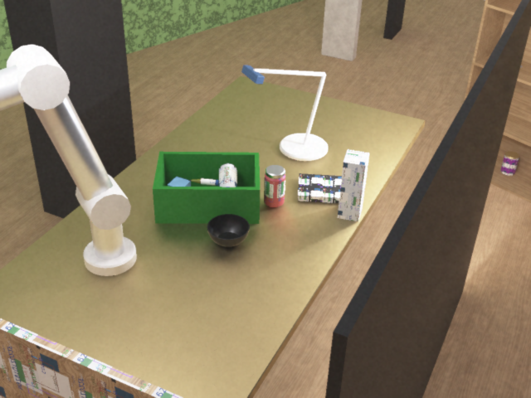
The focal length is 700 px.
depth to the bowl at pixel x=228, y=230 (m):
2.0
distance the box at pixel x=353, y=185 to the jar at pixel x=274, y=186 (m):
0.2
Euclidean distance the bowl at pixel x=228, y=230 to the book at pixel x=319, y=188 (m):
0.3
direct distance pixel x=123, y=75–pixel x=13, y=82 (m):
1.7
shallower of pixel x=21, y=65 and the box at pixel x=353, y=185:
pixel x=21, y=65
viewer distance to the jar at pixel x=274, y=186 (m):
2.0
